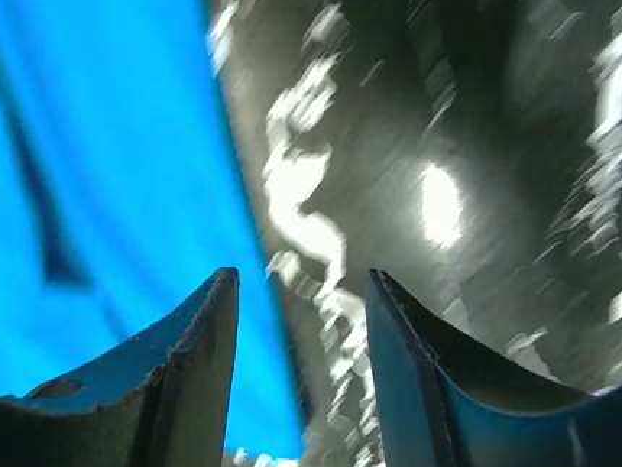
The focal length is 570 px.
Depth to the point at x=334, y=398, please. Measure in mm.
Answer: 280 millimeters, roughly.
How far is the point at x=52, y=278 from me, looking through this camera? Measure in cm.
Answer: I'd say 26.7 centimeters.
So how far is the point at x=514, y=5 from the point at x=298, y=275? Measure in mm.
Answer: It's about 136 millimeters.
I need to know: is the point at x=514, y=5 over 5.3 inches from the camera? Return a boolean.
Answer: true
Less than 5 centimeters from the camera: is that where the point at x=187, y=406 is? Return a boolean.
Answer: false
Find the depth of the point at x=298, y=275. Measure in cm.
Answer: Around 25.1 centimeters.
